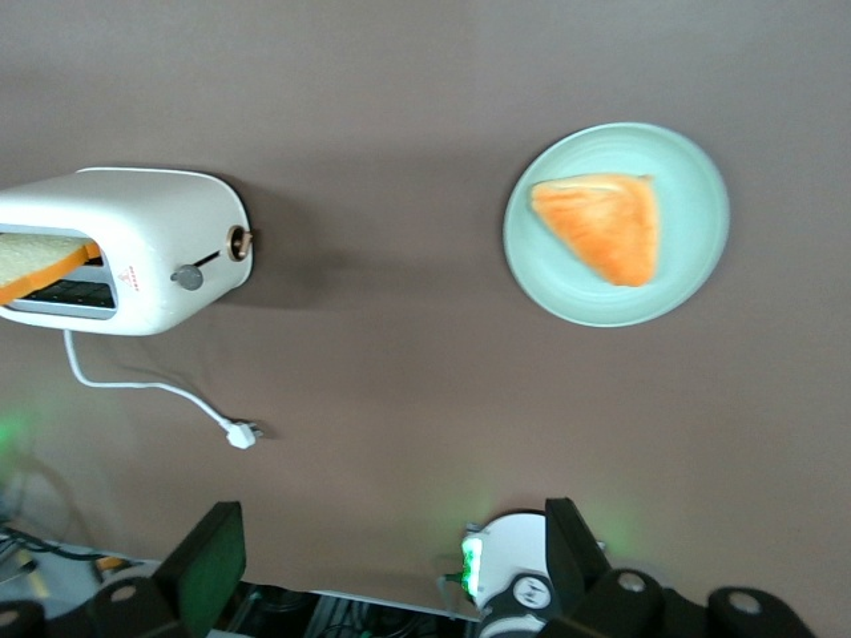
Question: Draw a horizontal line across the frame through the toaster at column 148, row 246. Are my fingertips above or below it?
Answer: below

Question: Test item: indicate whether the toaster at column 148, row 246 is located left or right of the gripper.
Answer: left

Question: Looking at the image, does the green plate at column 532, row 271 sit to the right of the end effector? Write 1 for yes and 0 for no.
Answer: 1

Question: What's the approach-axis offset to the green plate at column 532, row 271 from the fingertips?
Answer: approximately 38.5 centimeters

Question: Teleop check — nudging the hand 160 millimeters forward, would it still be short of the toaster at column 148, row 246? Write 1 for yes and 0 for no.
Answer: 1

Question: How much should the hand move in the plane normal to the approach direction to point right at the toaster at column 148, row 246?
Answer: left 23.6 centimeters, up 7.9 centimeters

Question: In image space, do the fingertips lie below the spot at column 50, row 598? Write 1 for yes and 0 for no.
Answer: 0

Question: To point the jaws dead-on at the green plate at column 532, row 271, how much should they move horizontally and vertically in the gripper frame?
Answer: right 11.2 centimeters, up 5.4 centimeters

